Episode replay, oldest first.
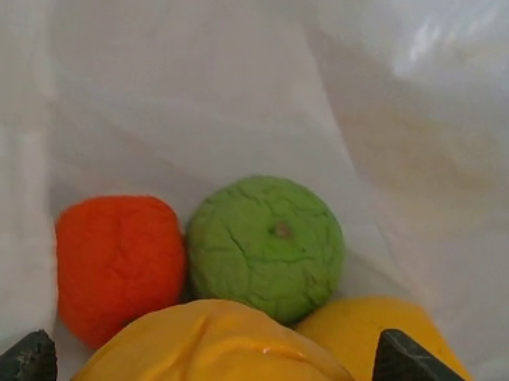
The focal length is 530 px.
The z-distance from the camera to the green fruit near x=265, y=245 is 19.3 cm.
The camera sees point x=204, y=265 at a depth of 19.4 cm.
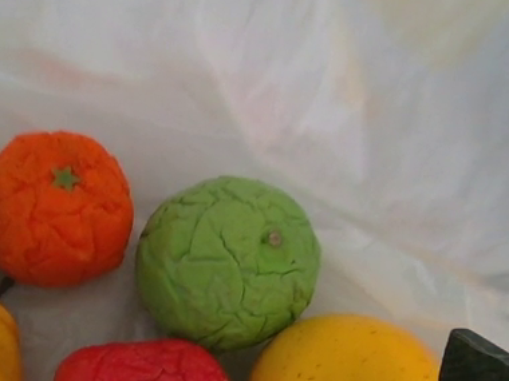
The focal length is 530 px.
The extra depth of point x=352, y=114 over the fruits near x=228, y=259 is 14.4 cm.
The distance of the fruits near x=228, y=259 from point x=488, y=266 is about 19.2 cm.
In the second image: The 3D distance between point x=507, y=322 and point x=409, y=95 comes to 15.3 cm.
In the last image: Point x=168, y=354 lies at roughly 17.1 cm from the camera.
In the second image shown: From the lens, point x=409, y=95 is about 36.1 cm away.
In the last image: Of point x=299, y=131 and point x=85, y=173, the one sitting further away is point x=299, y=131.
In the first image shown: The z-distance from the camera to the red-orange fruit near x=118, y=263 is 18.0 cm.
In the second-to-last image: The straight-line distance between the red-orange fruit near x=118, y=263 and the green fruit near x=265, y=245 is 5.3 cm.
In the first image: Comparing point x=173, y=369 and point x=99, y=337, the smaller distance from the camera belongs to point x=173, y=369.
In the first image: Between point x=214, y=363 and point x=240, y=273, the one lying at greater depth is point x=240, y=273.
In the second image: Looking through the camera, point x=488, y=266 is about 31.3 cm away.
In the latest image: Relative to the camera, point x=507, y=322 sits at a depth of 29.9 cm.
